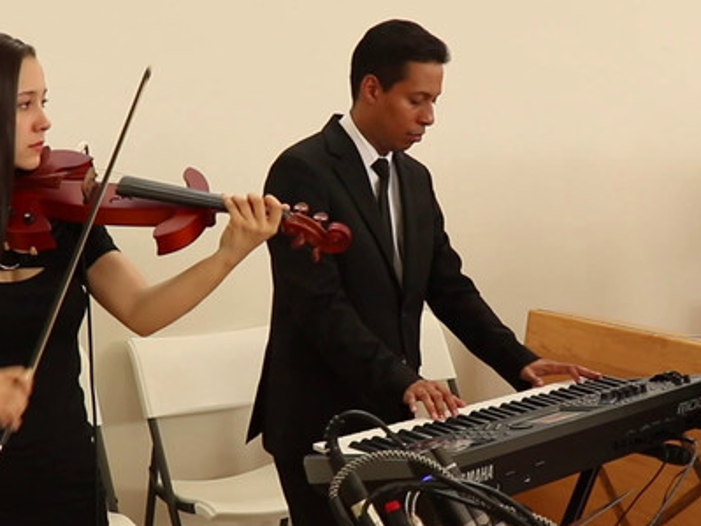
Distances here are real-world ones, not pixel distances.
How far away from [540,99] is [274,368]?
2287mm

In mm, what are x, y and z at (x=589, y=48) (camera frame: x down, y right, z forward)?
(-802, 894, 4602)

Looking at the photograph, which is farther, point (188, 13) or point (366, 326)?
point (188, 13)

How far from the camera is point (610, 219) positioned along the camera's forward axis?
471cm

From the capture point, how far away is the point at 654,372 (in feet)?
11.5

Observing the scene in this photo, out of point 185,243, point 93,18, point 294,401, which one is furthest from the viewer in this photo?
point 93,18

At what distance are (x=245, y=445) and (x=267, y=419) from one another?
155cm

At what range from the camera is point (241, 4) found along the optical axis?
3.87 meters

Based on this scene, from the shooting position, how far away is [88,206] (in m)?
2.02

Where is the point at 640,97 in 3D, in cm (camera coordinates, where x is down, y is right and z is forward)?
(-64, 112, 476)

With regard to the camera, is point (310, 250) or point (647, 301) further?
point (647, 301)

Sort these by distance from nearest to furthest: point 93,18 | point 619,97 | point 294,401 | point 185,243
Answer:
point 185,243
point 294,401
point 93,18
point 619,97

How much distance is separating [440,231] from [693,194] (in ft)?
8.22

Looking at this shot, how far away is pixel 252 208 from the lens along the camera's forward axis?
78.9 inches

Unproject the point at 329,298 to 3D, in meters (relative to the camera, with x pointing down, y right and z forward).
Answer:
(0.07, -0.04, 2.38)

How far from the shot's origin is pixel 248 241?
2.00m

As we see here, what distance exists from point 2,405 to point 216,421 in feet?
7.62

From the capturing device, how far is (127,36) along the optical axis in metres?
3.70

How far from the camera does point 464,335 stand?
8.87 ft

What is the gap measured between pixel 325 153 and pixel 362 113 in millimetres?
128

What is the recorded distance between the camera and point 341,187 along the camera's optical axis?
2480mm

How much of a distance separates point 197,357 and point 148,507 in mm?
487
